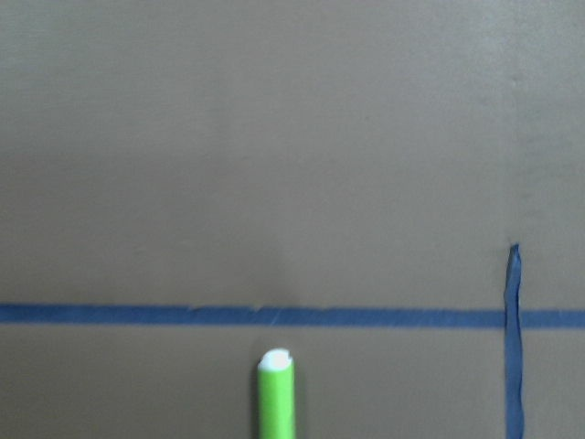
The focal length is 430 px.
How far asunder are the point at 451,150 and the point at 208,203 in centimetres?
12.0

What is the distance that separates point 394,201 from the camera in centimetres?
20.4

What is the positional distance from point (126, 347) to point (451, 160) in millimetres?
178

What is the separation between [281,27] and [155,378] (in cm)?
17.8

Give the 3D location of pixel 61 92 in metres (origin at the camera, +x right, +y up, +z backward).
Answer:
(-0.112, 0.062, -0.205)

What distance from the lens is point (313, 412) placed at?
0.20 meters

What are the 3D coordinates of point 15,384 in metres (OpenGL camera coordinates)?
(-0.127, -0.075, -0.194)

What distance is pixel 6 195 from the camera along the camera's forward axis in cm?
19.9

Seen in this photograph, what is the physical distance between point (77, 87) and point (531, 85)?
22.5 centimetres

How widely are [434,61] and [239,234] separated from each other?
12.9 centimetres

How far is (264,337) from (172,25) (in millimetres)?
158

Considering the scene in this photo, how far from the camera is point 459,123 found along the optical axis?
20.9cm

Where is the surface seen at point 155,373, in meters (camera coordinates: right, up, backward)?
(-0.063, -0.070, -0.196)

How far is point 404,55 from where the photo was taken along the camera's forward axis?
0.690 feet

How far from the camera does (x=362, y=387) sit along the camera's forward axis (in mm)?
199

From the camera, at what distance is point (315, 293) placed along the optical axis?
200 mm

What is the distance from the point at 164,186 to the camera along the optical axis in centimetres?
20.2

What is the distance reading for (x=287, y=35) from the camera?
210mm
